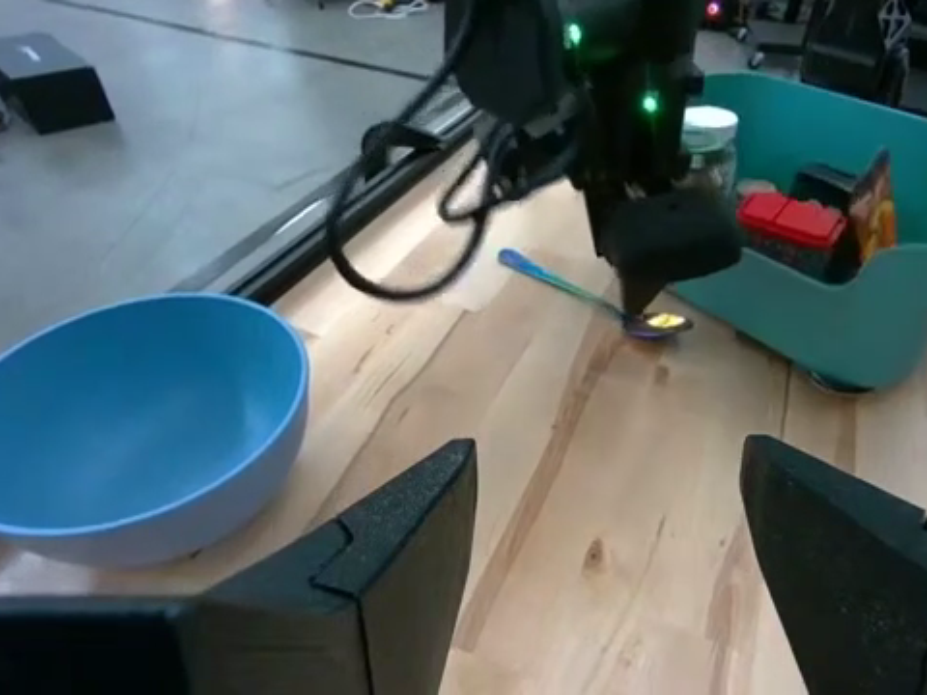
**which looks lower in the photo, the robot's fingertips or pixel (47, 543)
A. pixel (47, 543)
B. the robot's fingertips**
A. pixel (47, 543)

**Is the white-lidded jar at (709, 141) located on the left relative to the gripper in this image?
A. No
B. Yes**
A. No

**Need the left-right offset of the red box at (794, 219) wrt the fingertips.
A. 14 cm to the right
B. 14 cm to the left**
A. 14 cm to the right

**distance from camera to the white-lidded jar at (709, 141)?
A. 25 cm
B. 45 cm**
B. 45 cm

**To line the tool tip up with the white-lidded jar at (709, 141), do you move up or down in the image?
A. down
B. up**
B. up

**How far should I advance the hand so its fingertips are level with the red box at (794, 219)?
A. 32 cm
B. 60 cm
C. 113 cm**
A. 32 cm

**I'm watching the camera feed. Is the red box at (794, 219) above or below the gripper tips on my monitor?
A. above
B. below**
A. above

